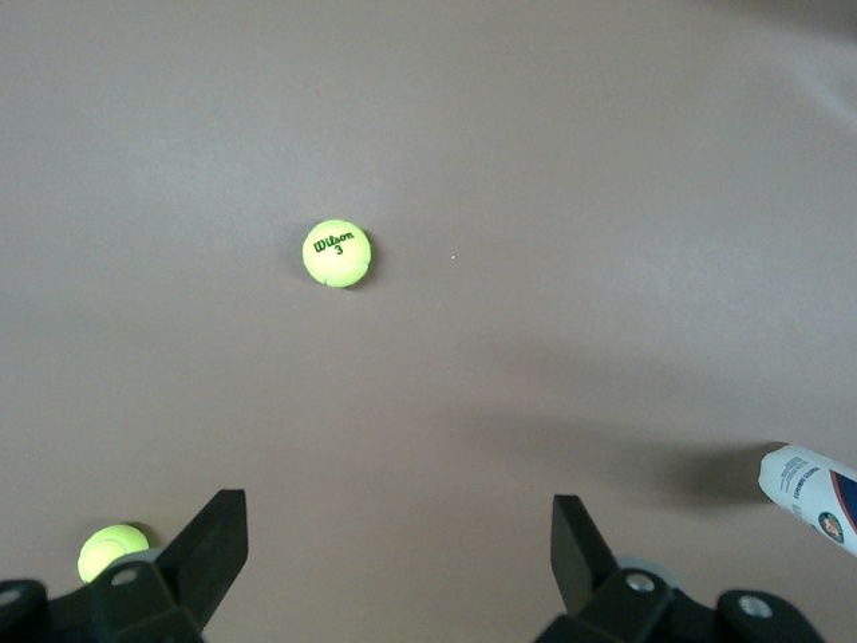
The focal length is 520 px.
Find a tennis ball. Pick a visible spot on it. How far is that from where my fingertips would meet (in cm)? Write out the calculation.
Where the fingertips would meet: pixel (400, 523), depth ≈ 16.4 cm
Tennis ball: pixel (338, 251), depth ≈ 51.1 cm
Ahead = object depth - fingertip depth = 51.1 - 16.4 = 34.7 cm
Right of the fingertips ≈ -8.3 cm
Down from the fingertips ≈ -13.7 cm
Distance = sqrt(ahead^2 + right^2 + down^2) = sqrt(34.7^2 + (-8.3)^2 + (-13.7)^2) = 38.2 cm
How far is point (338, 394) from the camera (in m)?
0.589
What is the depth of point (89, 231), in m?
0.565
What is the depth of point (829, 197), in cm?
57.3
